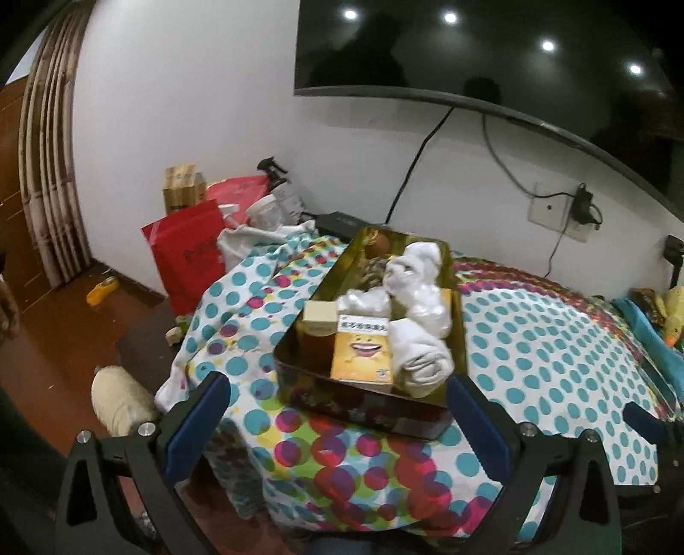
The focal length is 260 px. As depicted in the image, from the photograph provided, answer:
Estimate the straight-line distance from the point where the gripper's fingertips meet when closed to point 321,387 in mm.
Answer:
66

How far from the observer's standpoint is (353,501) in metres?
0.15

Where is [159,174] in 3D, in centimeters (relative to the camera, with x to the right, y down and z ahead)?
(-69.1, -46.6, 76.8)

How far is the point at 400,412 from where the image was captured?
175 millimetres

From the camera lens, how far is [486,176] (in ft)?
1.42

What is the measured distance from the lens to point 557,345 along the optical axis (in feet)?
0.93

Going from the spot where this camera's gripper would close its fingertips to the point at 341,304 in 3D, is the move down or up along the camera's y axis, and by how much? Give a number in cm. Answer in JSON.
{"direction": "up", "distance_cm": 2.3}

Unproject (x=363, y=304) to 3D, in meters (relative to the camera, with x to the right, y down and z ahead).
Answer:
(0.029, 0.011, 0.292)

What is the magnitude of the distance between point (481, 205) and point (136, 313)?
161.0cm

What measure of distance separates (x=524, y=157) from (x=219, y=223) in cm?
60.8

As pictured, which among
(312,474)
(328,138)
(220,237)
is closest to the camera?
(312,474)

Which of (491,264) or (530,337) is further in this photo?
(491,264)

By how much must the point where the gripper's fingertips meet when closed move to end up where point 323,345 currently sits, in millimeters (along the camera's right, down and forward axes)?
(-11, 9, 93)

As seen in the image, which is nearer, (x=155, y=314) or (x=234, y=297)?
(x=234, y=297)

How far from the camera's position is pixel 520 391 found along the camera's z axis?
0.23 meters

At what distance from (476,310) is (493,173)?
0.977 ft

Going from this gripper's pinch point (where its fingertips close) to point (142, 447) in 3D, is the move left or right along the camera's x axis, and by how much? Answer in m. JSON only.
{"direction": "left", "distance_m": 0.056}

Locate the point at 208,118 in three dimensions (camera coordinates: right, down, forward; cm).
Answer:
(-38.0, -52.0, 57.6)

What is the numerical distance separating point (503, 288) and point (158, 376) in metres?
0.65

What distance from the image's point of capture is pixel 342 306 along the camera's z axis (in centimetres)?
29.5

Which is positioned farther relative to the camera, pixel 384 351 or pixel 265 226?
pixel 265 226

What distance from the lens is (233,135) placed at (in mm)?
585

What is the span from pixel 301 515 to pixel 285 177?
0.66m

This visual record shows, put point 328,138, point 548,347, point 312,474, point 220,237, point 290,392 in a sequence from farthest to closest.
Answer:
point 328,138 > point 220,237 > point 548,347 > point 290,392 > point 312,474

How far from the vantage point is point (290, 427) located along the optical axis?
0.647ft

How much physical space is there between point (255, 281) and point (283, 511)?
1.038 ft

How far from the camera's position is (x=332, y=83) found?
1.195ft
